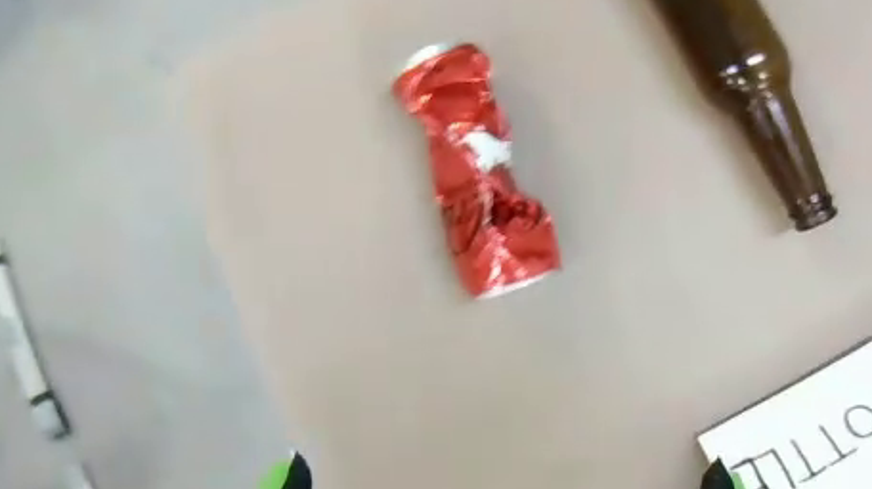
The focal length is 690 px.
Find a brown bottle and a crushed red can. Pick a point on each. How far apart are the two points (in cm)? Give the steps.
Brown bottle: pixel (733, 48), depth ~ 31.3 cm
Crushed red can: pixel (500, 230), depth ~ 33.4 cm
Gap in the image plane ~ 15.1 cm
Depth gap = 33.4 - 31.3 = 2.1 cm
Total distance = sqrt(gap in the image plane**2 + depth gap**2) = sqrt(15.1**2 + 2.1**2) = 15.2 cm
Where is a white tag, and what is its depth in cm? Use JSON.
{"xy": [857, 434], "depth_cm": 30.9}
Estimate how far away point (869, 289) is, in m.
0.355
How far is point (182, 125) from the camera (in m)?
0.406
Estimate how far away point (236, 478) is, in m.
1.363
